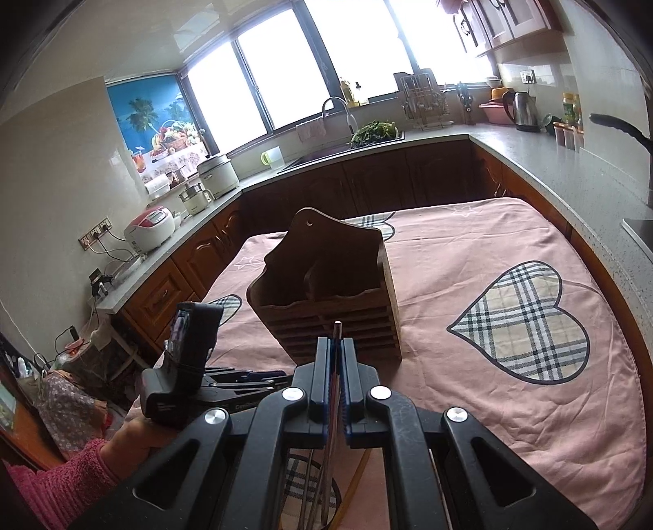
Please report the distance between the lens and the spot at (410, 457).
4.9 cm
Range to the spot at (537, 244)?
32.8 cm
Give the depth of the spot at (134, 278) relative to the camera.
91.2 cm
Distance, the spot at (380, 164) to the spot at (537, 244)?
106.9 cm
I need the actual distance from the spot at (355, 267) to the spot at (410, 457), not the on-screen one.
23.6 cm
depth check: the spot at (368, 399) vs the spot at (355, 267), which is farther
The spot at (355, 267)
